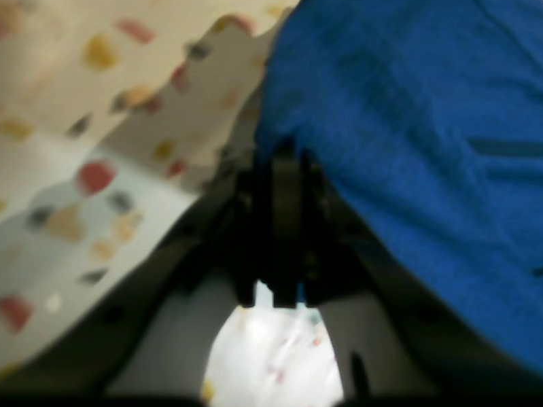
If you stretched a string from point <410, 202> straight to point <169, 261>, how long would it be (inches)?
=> 6.9
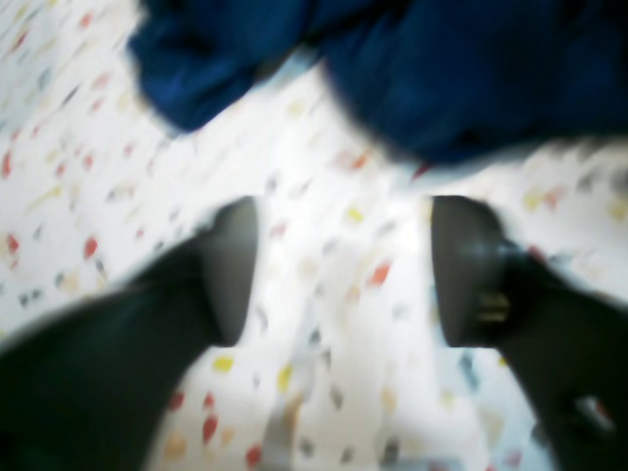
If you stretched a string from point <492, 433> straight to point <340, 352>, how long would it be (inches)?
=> 2.8
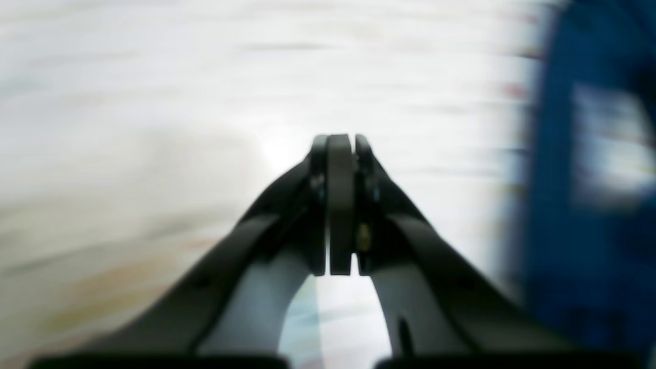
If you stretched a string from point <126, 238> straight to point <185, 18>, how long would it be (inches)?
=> 3.9
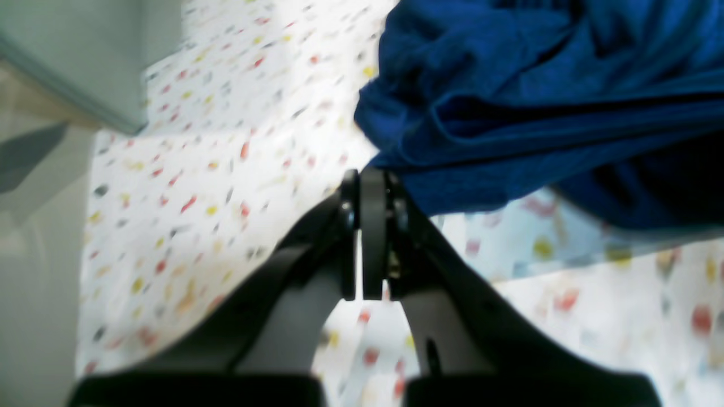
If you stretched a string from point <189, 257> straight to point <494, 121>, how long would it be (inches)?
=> 10.3
